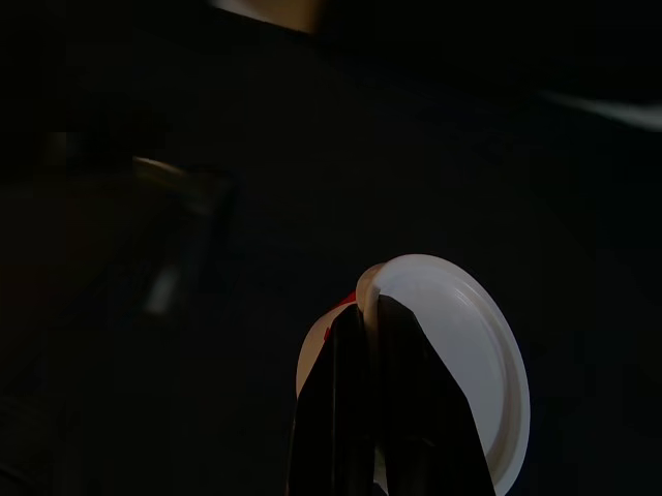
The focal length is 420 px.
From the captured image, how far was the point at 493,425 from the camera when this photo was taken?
0.419 ft

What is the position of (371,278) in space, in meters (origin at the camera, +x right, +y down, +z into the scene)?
(0.011, 0.010, 0.119)

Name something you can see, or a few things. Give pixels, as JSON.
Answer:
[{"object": "white-lidded cup", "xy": [455, 362]}]

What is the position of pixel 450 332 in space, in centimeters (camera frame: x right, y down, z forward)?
(3.8, 2.9, 13.3)

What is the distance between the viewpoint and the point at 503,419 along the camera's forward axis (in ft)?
0.430

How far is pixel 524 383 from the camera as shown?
130 mm

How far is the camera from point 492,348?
13.5 cm

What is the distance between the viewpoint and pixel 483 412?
0.418 ft

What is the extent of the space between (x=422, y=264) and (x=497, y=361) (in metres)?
0.040

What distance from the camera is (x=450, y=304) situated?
13.5 centimetres

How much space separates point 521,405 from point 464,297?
0.120 feet

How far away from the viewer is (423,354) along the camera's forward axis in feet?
0.260

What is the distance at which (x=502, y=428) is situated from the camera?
0.425 feet
